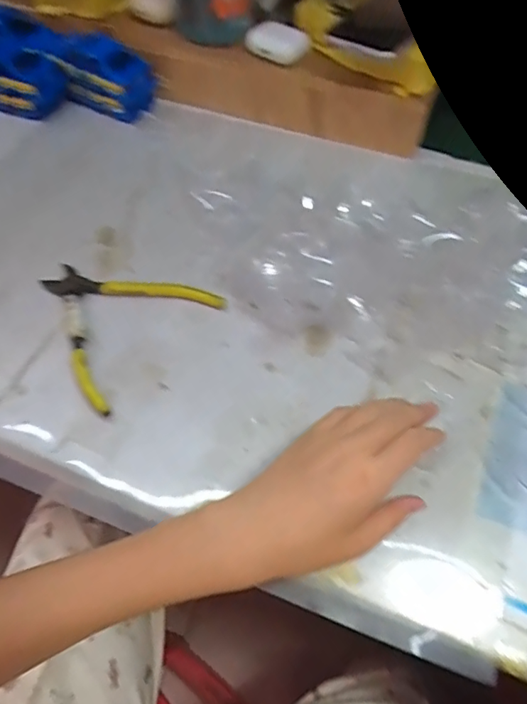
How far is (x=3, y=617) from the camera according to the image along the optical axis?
10.55 inches

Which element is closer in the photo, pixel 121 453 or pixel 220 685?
pixel 121 453

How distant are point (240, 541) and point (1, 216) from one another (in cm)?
39.1

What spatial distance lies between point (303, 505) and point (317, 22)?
49.4 centimetres

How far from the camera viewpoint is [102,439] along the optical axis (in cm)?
35.0

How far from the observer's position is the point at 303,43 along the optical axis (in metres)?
0.526

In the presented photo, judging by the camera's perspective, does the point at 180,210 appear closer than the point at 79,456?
No

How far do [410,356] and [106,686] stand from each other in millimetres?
395

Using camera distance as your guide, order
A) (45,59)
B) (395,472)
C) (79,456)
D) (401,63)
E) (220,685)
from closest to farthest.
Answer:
(395,472) → (79,456) → (401,63) → (45,59) → (220,685)

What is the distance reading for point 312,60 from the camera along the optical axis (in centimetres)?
53.1

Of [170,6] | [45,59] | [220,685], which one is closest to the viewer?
[45,59]

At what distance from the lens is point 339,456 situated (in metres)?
0.274

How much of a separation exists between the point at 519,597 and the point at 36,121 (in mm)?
640

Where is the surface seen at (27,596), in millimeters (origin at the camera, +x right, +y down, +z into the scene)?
(-131, 135, 275)

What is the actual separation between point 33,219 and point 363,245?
308 millimetres

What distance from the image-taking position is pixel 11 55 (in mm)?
565

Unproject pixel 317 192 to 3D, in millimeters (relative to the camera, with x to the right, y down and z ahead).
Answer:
(51, -149, 465)

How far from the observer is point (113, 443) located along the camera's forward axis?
34.9cm

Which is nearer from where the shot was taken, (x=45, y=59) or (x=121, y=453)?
(x=121, y=453)

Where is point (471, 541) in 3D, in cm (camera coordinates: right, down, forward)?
(13.1, 11.9, 31.1)

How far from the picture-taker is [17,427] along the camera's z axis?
354 millimetres

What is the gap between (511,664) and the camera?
0.917 feet

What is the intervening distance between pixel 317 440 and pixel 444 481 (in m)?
0.104
